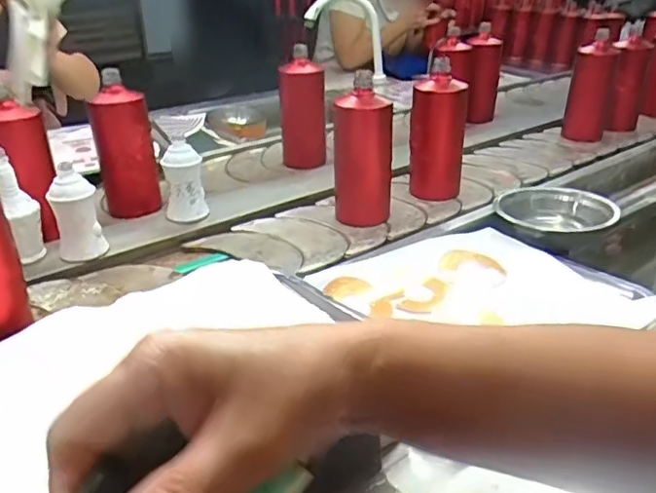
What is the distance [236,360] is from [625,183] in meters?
1.04

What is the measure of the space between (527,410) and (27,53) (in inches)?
44.48

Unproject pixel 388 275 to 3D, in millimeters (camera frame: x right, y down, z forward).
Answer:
(75, 35, 726)

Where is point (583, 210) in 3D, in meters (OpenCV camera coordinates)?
(0.382, -0.053, 0.878)

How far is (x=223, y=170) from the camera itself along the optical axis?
108.0 centimetres

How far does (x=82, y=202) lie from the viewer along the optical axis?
738 mm

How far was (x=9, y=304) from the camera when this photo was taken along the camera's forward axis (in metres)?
0.58

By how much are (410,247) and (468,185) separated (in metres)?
0.31

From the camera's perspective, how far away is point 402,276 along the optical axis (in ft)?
2.39

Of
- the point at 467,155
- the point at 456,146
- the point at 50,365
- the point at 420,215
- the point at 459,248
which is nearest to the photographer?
the point at 50,365

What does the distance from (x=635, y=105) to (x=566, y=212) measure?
30.21 inches

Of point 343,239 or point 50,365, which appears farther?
point 343,239

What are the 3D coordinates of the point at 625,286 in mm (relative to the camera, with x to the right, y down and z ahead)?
(345, 47, 682)

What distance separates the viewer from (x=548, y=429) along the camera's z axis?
0.25 m

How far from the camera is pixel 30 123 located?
2.558 feet

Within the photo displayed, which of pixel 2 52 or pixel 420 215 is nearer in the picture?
pixel 420 215

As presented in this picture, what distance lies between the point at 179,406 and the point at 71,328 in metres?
0.44

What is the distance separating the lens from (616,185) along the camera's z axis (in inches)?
40.93

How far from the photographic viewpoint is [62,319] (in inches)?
23.38

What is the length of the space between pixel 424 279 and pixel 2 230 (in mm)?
479

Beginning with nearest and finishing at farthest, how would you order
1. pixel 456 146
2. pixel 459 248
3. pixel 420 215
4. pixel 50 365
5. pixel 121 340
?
pixel 50 365
pixel 121 340
pixel 459 248
pixel 420 215
pixel 456 146

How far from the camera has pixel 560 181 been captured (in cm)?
94.7

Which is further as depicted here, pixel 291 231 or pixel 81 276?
pixel 291 231
